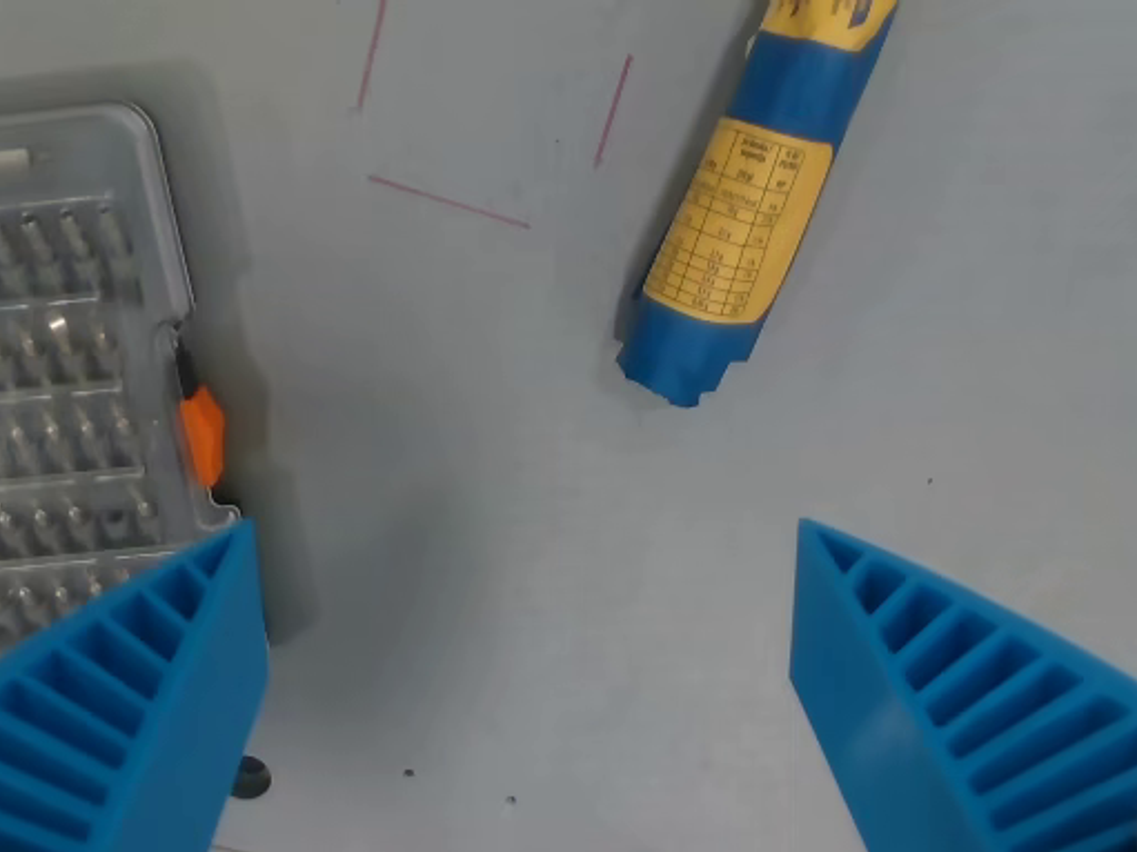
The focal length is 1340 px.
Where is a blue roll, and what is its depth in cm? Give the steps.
Position in the image: (748, 212)
Edge pixels: (700, 164), (814, 215)
Apparent span = sqrt((814 - 700)**2 + (215 - 164)**2) = 125 px
Actual span ~ 3.2 cm
Distance from the camera = focal length * actual span / apparent span = 1340 * 3.2 / 125 = 34.3 cm
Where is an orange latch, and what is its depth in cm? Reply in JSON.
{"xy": [201, 434], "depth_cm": 38.0}
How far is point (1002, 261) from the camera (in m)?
0.373
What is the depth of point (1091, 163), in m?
0.362
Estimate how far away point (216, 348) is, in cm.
38.6
